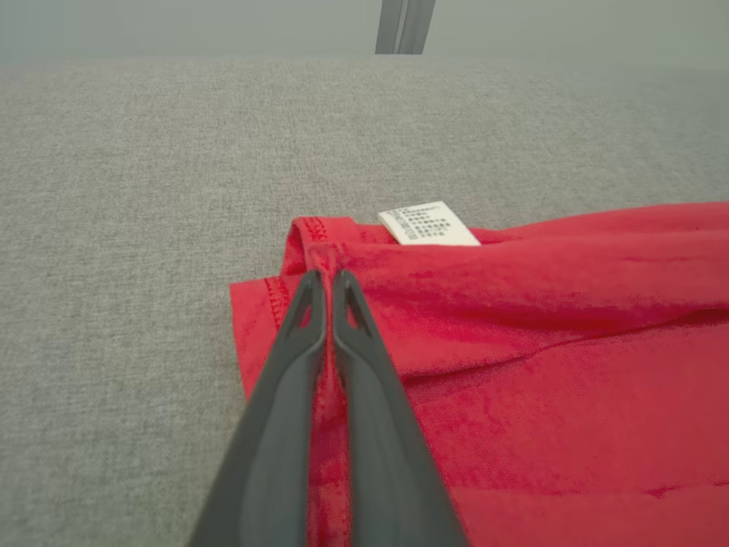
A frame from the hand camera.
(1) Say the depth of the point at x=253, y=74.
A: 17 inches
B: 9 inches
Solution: B
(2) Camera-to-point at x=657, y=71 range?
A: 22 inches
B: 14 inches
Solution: B
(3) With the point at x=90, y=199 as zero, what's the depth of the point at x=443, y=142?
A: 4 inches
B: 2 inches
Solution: B
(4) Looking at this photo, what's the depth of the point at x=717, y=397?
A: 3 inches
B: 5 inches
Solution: B
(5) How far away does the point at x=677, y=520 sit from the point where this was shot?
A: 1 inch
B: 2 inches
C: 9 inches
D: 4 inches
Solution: D
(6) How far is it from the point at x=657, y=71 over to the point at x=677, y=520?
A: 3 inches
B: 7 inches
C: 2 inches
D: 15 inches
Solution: D
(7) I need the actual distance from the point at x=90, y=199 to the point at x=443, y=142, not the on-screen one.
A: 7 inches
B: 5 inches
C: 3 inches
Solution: A
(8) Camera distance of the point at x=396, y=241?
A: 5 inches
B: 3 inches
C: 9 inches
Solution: A
